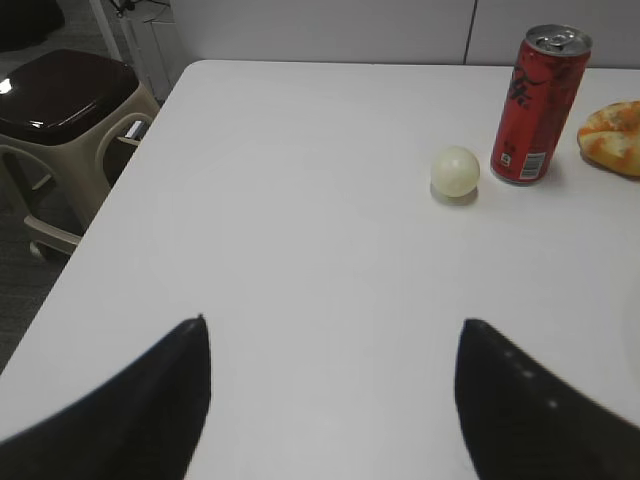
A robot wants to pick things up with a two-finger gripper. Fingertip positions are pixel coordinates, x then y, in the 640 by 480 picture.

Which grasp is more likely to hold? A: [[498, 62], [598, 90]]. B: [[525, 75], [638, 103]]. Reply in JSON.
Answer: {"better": "A", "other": "finger_hits_object"}

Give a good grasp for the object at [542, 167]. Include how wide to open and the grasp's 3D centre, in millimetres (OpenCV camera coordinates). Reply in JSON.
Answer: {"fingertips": [[502, 65], [595, 80]], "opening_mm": 76, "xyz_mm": [198, -131, 431]}

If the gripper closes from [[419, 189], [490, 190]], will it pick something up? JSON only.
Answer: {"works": false, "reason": "blocked"}

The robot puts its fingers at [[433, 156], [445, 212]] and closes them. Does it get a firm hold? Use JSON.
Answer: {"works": true}

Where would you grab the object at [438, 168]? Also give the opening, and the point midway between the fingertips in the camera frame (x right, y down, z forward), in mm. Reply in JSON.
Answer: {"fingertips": [[428, 170], [479, 195]], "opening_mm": 58, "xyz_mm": [131, -40, 483]}

